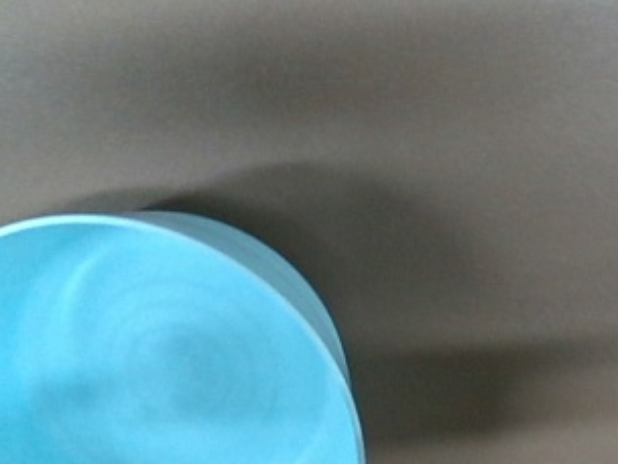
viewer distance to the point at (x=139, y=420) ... 239 mm
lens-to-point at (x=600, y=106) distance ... 191 mm
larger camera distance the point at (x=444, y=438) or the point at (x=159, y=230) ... the point at (x=444, y=438)
